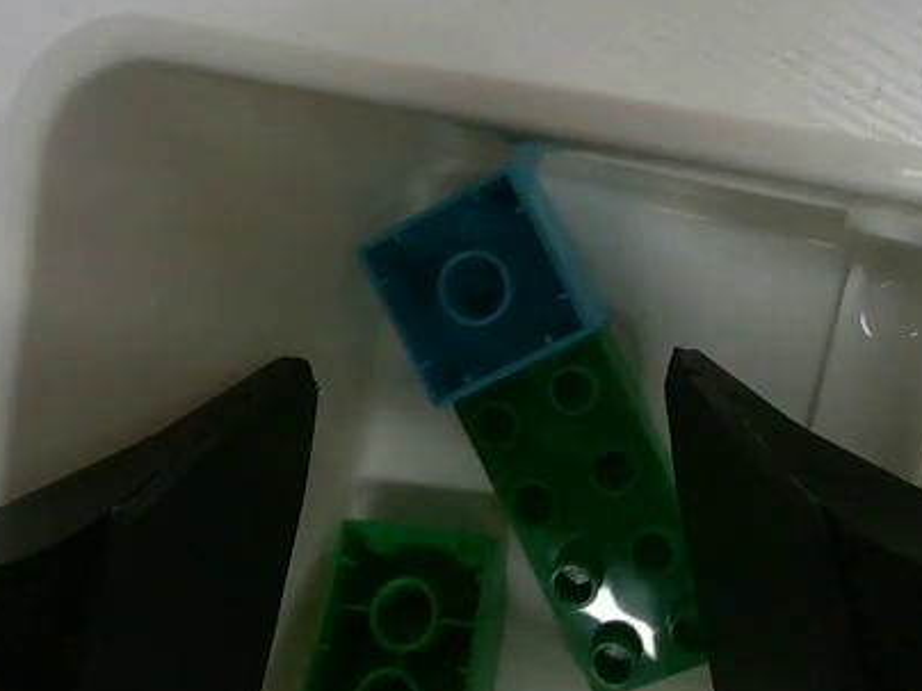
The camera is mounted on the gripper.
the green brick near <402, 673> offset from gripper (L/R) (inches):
left by 0.6
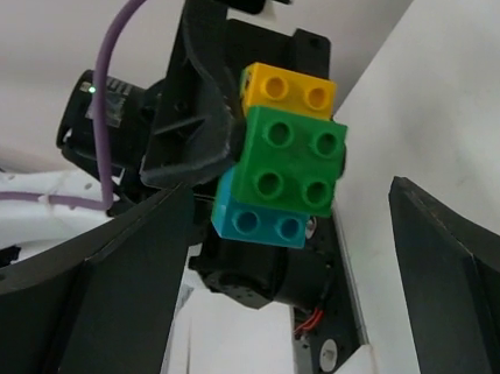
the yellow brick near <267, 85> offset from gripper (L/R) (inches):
left by 0.4
